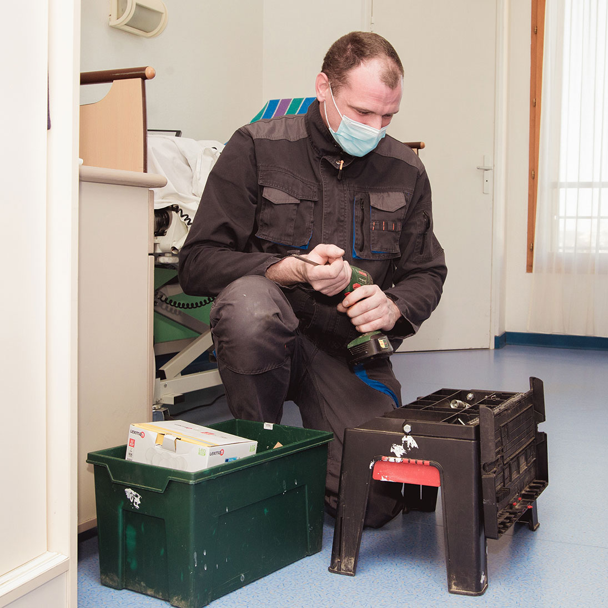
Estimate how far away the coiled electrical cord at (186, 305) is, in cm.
250.4
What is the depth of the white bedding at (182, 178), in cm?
236.5
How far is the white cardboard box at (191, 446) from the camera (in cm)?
113.5
